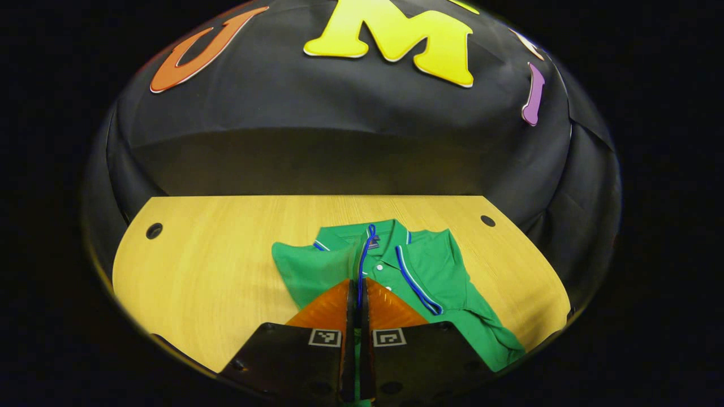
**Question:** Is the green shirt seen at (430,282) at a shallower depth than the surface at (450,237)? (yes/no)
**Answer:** Yes

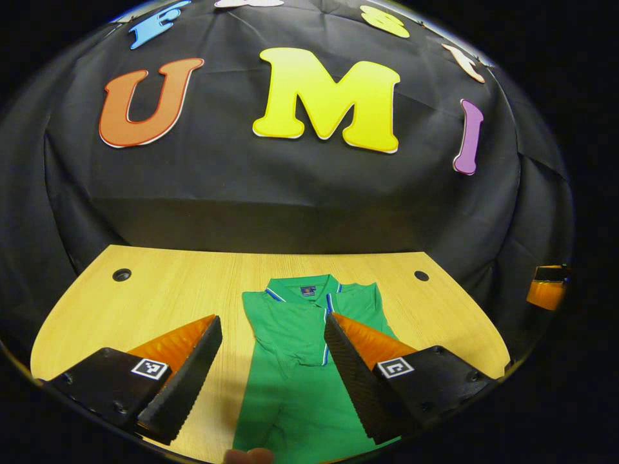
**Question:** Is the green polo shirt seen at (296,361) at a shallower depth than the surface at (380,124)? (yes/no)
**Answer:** Yes

